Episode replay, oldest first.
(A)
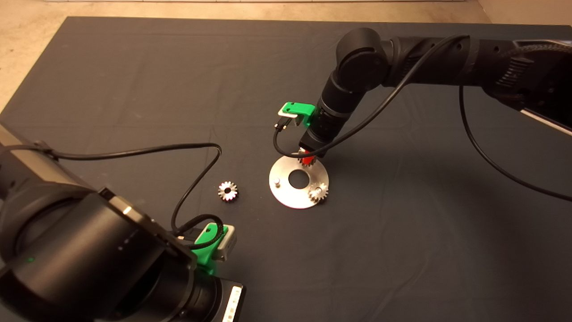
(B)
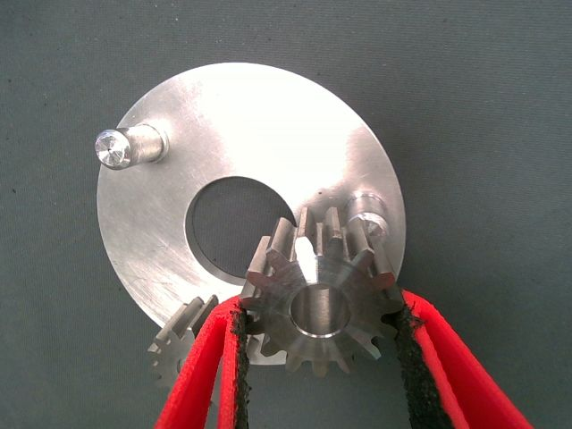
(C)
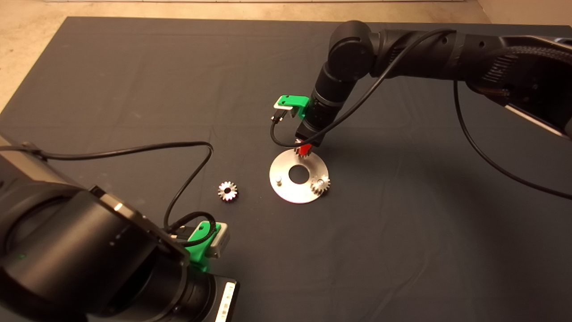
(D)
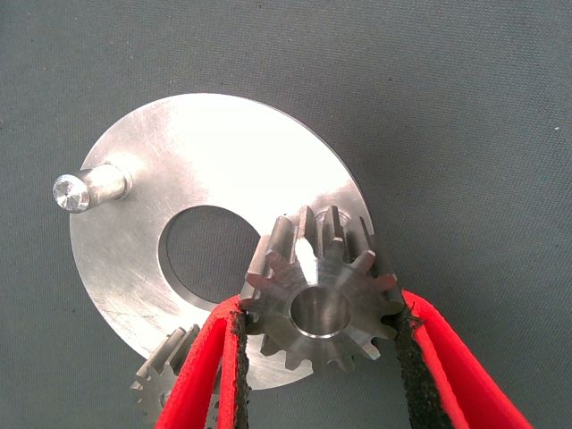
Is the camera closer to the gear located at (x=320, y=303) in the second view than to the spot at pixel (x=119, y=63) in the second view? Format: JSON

{"result": true}

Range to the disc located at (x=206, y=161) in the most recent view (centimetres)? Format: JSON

{"result_cm": 13.9}

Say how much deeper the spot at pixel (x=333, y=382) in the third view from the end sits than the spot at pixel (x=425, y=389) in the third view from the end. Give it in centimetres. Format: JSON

{"result_cm": 10.3}

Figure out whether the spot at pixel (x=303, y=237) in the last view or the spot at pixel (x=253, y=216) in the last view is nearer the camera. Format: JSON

{"result": "spot at pixel (x=303, y=237) in the last view"}

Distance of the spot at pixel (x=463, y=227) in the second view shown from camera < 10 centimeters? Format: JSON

{"result": false}

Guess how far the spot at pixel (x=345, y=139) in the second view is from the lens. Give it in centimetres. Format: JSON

{"result_cm": 13.1}

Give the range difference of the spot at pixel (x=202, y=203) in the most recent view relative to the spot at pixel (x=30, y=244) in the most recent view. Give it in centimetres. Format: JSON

{"result_cm": -2.6}

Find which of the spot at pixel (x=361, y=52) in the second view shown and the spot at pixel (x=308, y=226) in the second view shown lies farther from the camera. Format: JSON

{"result": "spot at pixel (x=361, y=52) in the second view shown"}

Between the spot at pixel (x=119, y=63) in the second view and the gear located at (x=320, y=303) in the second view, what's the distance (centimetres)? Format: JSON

{"result_cm": 12.9}

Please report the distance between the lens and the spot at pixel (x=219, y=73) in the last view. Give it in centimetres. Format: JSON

{"result_cm": 13.2}

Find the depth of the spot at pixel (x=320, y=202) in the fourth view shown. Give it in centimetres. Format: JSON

{"result_cm": 13.5}

